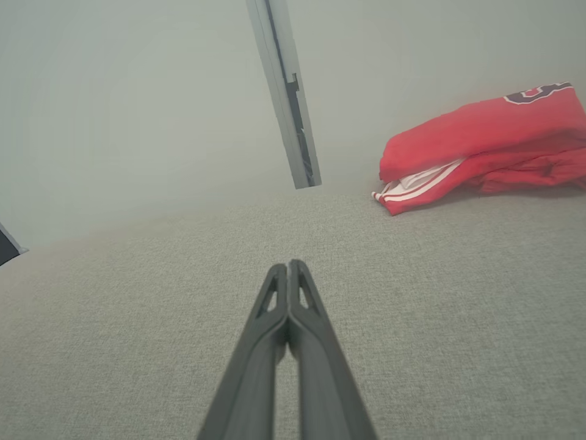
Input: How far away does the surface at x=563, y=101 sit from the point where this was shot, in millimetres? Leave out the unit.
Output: 303
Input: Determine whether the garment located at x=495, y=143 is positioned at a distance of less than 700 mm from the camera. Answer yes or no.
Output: yes
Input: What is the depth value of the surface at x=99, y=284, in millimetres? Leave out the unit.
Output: 367
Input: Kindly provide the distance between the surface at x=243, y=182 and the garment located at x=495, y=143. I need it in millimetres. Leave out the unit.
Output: 581
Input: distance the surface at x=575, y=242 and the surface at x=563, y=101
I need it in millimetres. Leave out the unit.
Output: 155
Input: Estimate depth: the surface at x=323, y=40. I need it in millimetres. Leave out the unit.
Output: 640
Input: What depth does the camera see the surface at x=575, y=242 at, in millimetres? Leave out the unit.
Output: 238
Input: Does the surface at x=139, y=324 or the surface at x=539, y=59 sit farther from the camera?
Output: surface at x=539, y=59
